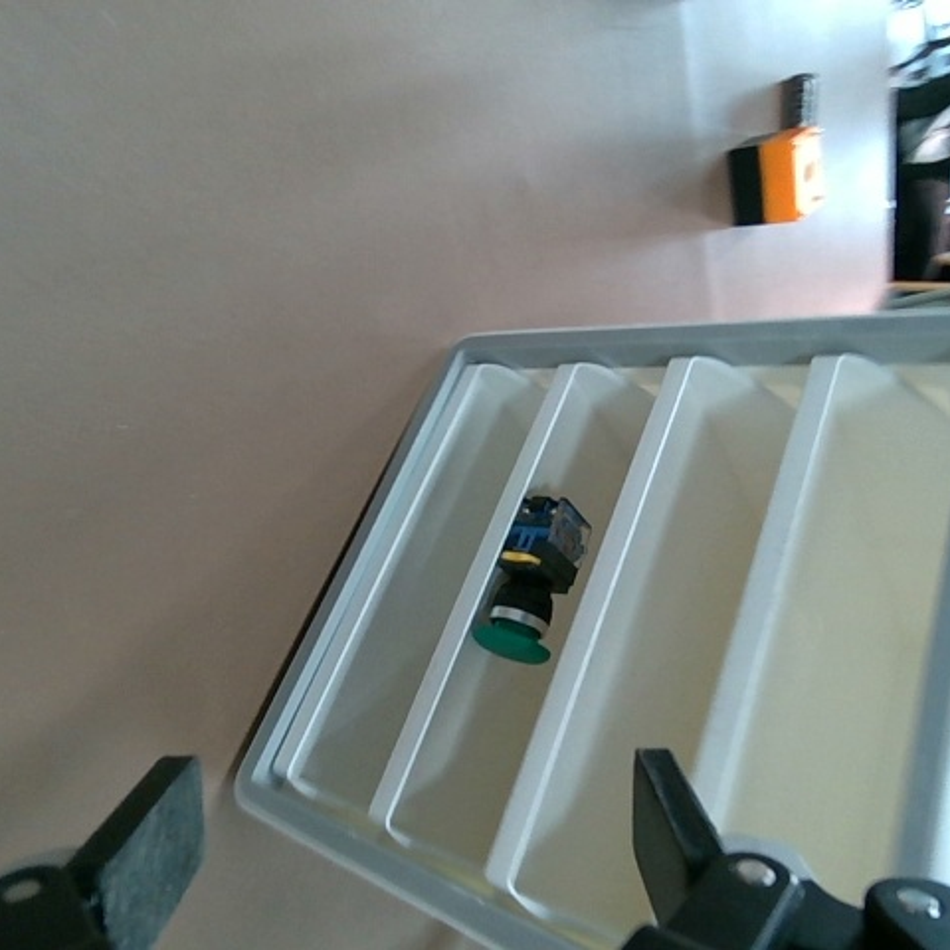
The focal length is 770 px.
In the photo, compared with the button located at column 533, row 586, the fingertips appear lower.
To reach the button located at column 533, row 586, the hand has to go right.
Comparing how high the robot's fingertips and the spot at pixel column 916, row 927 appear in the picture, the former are higher.
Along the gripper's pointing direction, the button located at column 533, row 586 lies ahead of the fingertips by 20.5 centimeters.
